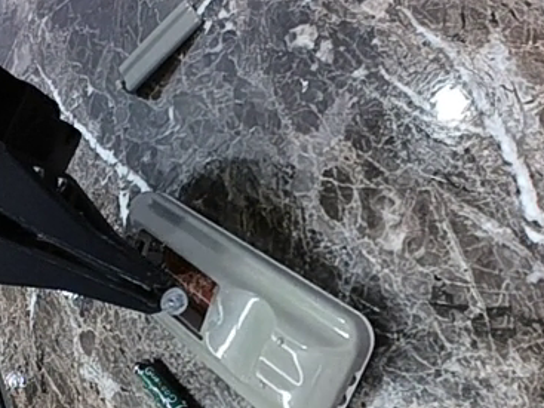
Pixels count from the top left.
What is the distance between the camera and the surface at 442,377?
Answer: Roughly 148 mm.
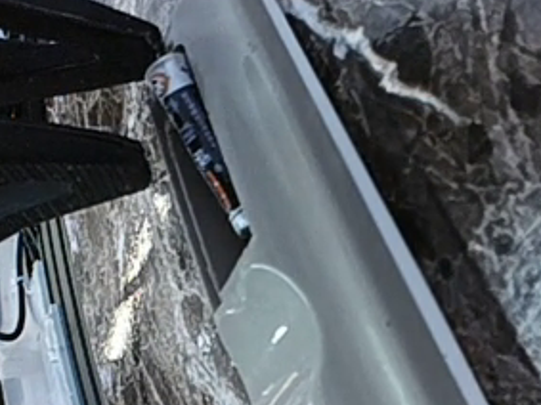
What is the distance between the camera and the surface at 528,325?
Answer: Roughly 87 mm.
